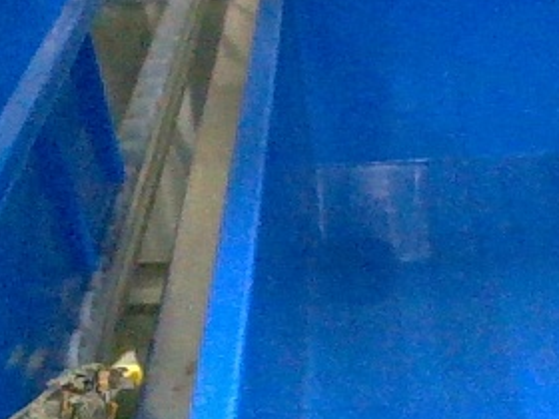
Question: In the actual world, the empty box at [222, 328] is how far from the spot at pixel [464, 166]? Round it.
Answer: 40 cm.

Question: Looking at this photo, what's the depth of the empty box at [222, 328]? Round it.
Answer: 35 cm.

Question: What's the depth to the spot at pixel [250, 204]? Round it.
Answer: 42 cm.

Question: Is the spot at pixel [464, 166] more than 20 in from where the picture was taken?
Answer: Yes.

